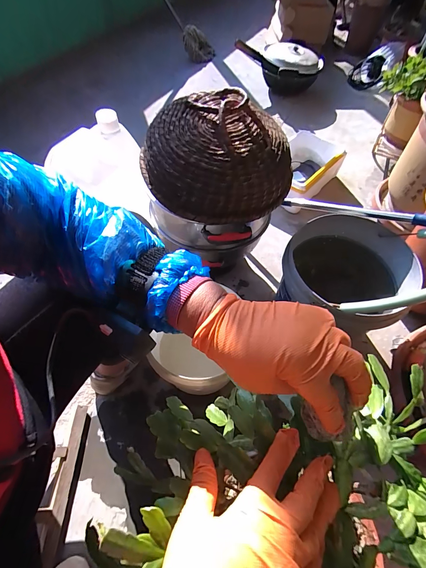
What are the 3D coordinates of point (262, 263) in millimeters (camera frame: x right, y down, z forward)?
(161, -66, 875)

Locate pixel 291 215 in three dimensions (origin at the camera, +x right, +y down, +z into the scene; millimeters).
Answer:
(278, -241, 959)

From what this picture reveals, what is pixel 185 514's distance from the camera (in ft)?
0.72

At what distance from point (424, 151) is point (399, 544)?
0.85 metres

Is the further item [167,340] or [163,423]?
[167,340]

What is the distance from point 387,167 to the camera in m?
1.12

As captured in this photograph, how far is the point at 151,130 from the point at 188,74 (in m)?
1.30

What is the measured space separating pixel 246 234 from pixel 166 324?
319 millimetres

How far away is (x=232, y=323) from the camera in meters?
0.23

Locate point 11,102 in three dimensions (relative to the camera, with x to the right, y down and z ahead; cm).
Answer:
(-106.3, -95.8, 143.8)

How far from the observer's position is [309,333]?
215mm

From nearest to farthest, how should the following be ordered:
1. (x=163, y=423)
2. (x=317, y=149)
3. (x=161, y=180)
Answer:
(x=163, y=423) < (x=161, y=180) < (x=317, y=149)

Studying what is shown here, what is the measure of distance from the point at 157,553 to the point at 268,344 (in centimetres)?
19.1

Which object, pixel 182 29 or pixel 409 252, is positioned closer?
pixel 409 252

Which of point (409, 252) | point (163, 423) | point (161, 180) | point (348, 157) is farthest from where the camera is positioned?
point (348, 157)

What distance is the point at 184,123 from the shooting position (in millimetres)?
488

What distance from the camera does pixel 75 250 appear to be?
9.90 inches

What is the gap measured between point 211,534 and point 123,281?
20.9 cm

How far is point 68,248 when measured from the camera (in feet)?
0.82

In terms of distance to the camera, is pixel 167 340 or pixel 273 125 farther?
pixel 167 340

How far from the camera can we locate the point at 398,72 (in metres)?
1.01

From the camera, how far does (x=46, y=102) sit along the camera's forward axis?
1383 mm

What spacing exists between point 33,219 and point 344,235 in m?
0.62
